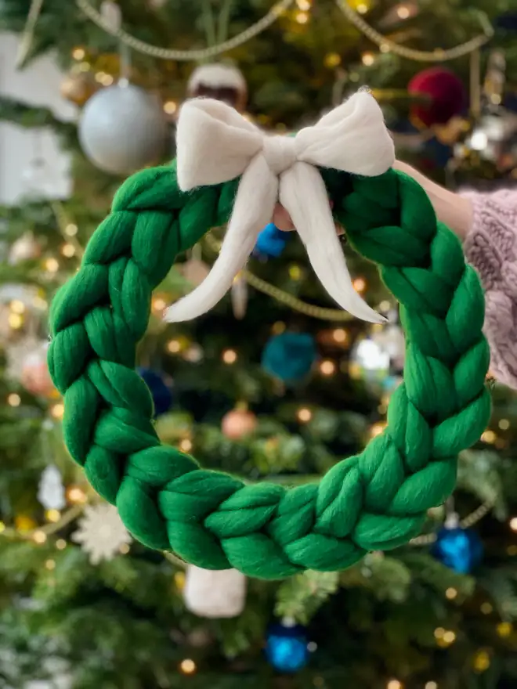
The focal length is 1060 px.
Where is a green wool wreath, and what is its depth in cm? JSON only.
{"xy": [227, 501], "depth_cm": 73.6}
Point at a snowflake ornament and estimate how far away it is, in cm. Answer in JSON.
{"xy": [101, 532], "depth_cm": 123.8}
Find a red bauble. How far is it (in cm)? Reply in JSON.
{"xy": [438, 96], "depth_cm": 134.1}
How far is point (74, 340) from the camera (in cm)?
73.7
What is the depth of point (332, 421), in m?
1.362
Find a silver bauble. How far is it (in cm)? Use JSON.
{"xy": [123, 129], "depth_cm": 123.1}
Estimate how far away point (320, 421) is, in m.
1.366
